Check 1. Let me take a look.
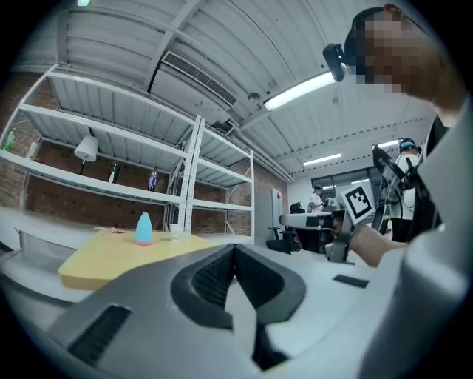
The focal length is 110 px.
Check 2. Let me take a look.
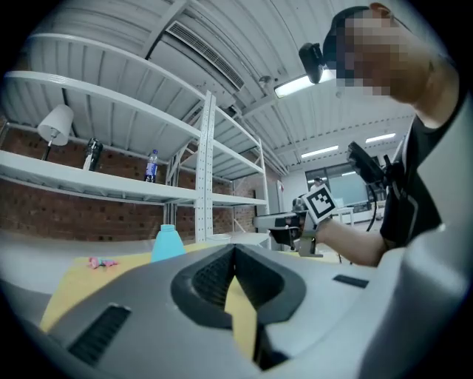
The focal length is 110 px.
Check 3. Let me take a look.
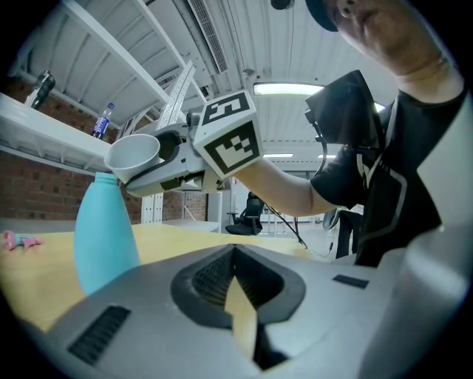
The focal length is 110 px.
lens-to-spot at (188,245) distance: 0.3 m.
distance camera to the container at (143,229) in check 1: 0.4 m.
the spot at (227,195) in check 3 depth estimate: 2.2 m.
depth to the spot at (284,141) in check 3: 3.2 m.
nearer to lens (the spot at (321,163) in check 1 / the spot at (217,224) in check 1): The spot at (217,224) in check 1.
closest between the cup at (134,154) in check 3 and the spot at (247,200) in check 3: The cup at (134,154) in check 3.
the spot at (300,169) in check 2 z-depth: 4.5 m.
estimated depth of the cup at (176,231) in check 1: 0.5 m.
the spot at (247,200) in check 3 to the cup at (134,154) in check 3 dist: 2.1 m.
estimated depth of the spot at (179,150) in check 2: 0.9 m.
